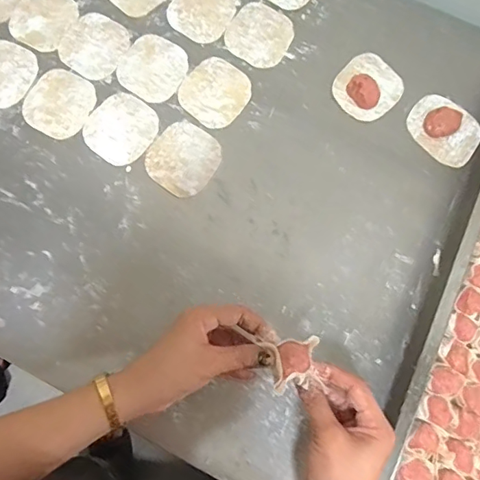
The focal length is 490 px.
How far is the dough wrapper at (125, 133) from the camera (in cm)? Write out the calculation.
Edges: (142, 101), (99, 156)
Real size ≈ 8.1 cm
Size in the image = √((142 − 99)² + (156 − 101)²) = 70 px
Distance from the camera = focal length × real size ÷ size in the image = 490 × 8.1 ÷ 70 = 56.7 cm
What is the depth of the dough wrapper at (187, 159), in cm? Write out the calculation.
Edges: (204, 130), (162, 188)
Real size ≈ 8.0 cm
Size in the image = √((204 − 162)² + (188 − 130)²) = 72 px
Distance from the camera = focal length × real size ÷ size in the image = 490 × 8.0 ÷ 72 = 54.4 cm
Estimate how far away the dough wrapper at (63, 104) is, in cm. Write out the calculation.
Edges: (76, 74), (41, 133)
Real size ≈ 7.9 cm
Size in the image = √((76 − 41)² + (133 − 74)²) = 69 px
Distance from the camera = focal length × real size ÷ size in the image = 490 × 7.9 ÷ 69 = 56.1 cm
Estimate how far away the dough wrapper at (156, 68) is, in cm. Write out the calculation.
Edges: (169, 40), (135, 95)
Real size ≈ 7.7 cm
Size in the image = √((169 − 135)² + (95 − 40)²) = 65 px
Distance from the camera = focal length × real size ÷ size in the image = 490 × 7.7 ÷ 65 = 58.0 cm
